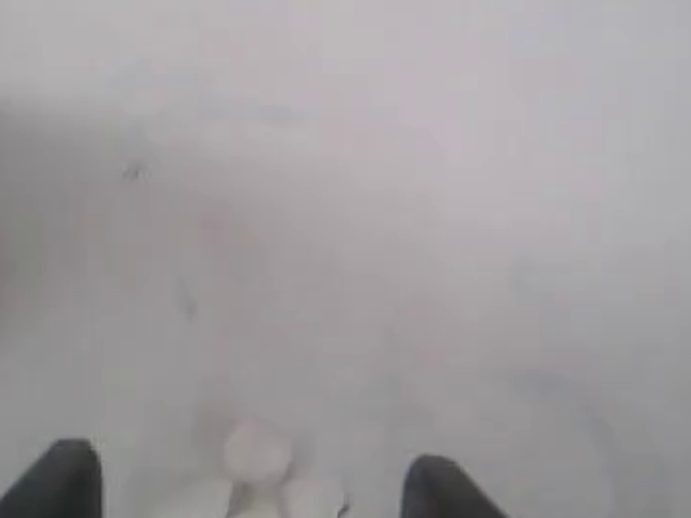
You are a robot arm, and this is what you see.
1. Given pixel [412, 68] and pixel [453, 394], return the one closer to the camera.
Pixel [453, 394]
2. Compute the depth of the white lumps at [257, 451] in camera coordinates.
37.0 centimeters
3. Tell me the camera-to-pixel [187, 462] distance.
36.0 centimeters
